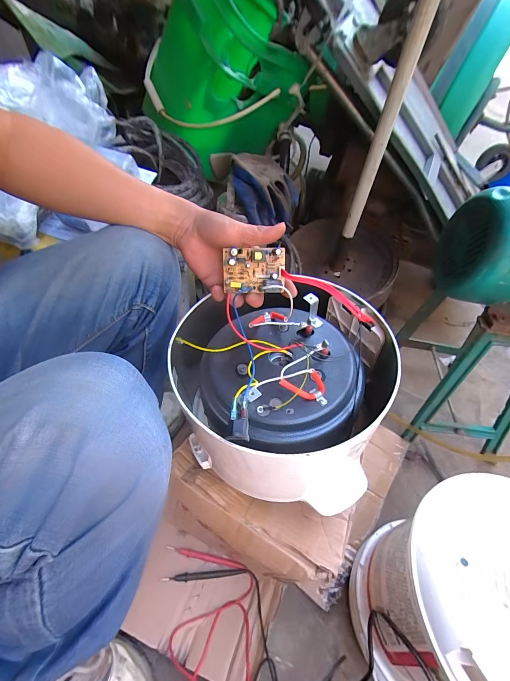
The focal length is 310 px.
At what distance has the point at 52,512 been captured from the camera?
169 millimetres

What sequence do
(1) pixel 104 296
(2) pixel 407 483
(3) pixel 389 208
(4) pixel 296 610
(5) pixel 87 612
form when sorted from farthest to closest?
(3) pixel 389 208 → (2) pixel 407 483 → (4) pixel 296 610 → (1) pixel 104 296 → (5) pixel 87 612

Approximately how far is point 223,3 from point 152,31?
43.5 cm

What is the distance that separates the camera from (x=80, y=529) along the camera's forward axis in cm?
18.0

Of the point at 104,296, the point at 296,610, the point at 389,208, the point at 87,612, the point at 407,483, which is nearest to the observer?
the point at 87,612

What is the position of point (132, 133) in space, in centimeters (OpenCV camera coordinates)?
(-28.0, -47.4, 69.8)

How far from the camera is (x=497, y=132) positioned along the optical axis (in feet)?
3.356

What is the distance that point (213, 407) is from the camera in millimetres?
372

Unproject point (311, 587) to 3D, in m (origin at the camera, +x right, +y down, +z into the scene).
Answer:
(0.097, 0.423, 0.524)

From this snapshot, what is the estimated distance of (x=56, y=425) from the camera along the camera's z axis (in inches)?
6.87

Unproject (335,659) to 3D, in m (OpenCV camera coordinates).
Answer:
(0.127, 0.502, 0.480)

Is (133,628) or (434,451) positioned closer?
(133,628)

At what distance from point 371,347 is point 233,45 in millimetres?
659

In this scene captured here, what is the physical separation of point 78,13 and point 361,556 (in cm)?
182.0

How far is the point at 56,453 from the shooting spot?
17.2 cm

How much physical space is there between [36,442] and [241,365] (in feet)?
0.786

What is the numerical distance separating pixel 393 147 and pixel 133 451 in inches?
29.39

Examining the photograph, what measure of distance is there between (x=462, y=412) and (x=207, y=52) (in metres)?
1.018

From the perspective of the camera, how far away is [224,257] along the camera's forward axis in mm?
369

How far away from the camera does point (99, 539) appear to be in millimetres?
195

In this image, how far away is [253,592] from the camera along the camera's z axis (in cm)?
51.1

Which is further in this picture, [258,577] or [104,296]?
[258,577]

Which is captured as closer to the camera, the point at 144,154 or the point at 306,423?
the point at 306,423
